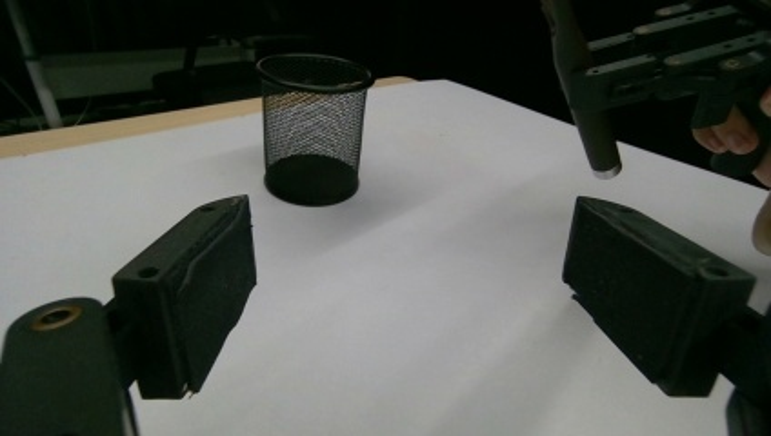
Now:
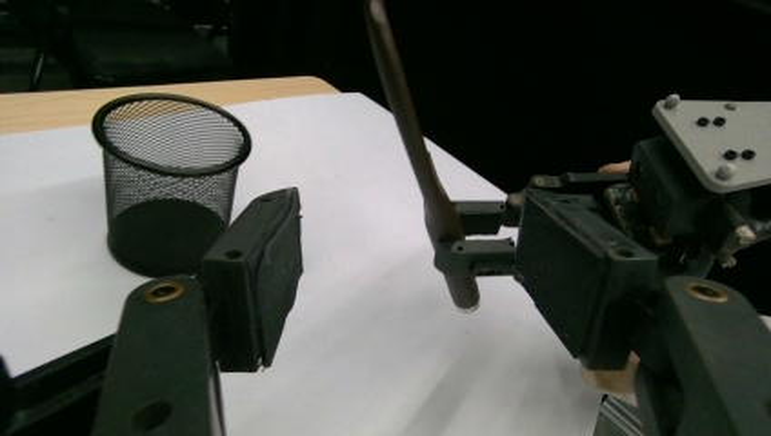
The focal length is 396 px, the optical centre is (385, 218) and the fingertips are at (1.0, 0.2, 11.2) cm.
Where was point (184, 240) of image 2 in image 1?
[325, 177]
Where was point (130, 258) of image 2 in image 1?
[282, 191]
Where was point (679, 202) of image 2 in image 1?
out of view
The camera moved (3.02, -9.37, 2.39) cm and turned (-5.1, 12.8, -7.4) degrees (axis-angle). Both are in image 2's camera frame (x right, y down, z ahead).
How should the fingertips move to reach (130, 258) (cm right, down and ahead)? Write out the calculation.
Same point in image 1: (282, 191)
Lens distortion: small
With the camera's turn undone = (282, 191) rotated by (5.1, -12.8, 7.4) degrees = (186, 131)
Disparity in y = 131 − 258 = -127 px
Pixels from centre = 131 − 218 = -87 px
Depth = (focal length × move down − pixels from centre × move ahead) / disparity = (396 × (-9.37) − (-87) × 2.39) / (-127) = (-3710.52 − (-207.93)) / (-127) = -3502.59 / (-127) = 27.6 cm
Right of the camera ≈ -18.0 cm
Down from the camera ≈ 2.9 cm
Offset = (right, down, depth) − fingertips = (-18.0, 2.9, 27.6) − (1.0, 0.2, 11.2) = (-19.0, 2.7, 16.4) cm
Between the fingers? no
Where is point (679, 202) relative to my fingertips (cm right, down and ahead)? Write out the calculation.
Same point in image 1: out of view, so can't triangulate
Depth ≈ 17.2 cm
Right of the camera = (x − centre x) × depth / focal length = (679 − 385) × 17.2 / 396 = 12.8 cm
Down from the camera = (y − centre y) × depth / focal length = (202 − 218) × 17.2 / 396 = -0.7 cm
Offset = (right, down, depth) − fingertips = (12.8, -0.7, 17.2) − (1.0, 0.2, 11.2) = (11.8, -0.9, 6.0) cm
Between the fingers? no
